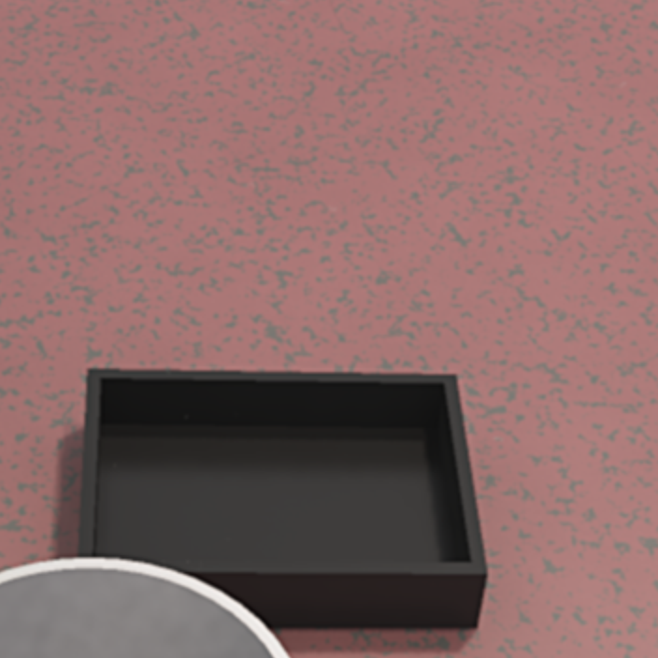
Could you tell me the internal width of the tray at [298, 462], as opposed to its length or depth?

4.7cm

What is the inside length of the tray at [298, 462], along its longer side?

6.6cm

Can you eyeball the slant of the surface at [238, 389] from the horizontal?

89°

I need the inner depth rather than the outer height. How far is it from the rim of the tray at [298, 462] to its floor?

1.2cm

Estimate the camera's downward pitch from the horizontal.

40°

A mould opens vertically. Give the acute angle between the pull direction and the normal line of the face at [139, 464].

0°

